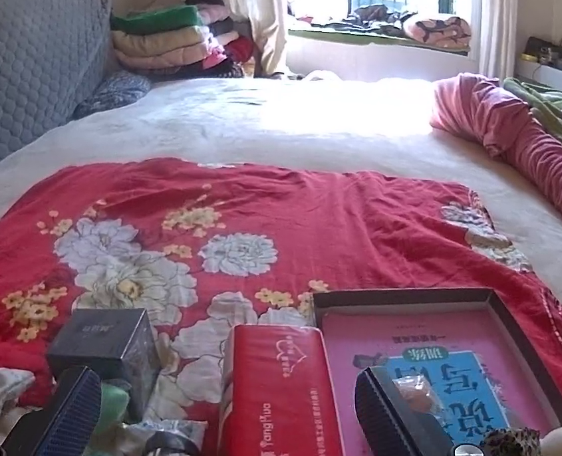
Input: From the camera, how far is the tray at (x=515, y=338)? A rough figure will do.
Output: 38 cm
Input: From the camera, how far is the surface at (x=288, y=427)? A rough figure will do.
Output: 22 cm
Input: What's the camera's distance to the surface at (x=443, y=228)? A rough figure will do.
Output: 61 cm
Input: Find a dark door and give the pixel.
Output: I can't tell, because I don't see any dark door.
